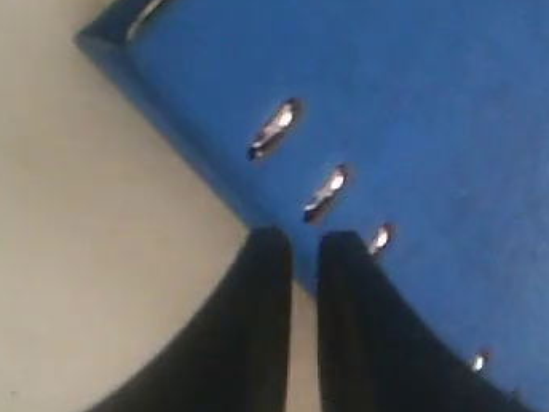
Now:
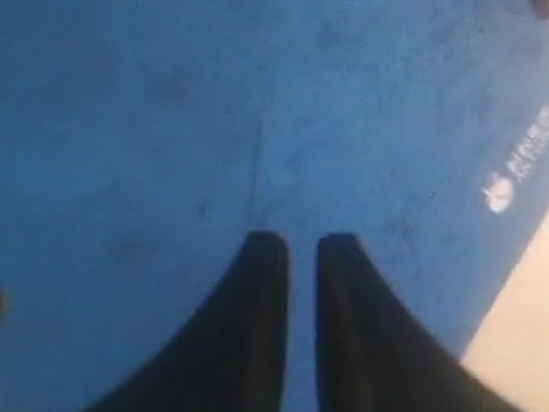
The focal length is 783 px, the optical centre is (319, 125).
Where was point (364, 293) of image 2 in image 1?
on the gripper
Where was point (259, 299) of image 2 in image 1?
on the gripper
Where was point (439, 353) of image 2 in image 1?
on the gripper
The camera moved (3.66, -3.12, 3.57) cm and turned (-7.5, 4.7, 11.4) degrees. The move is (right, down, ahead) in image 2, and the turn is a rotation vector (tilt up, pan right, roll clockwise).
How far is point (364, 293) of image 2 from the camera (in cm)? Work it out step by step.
Same point in image 1: it moves with the camera, so can't triangulate
Estimated depth: about 9.9 cm
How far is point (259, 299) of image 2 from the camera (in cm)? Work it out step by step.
Same point in image 1: it moves with the camera, so can't triangulate
Estimated depth: about 9.6 cm
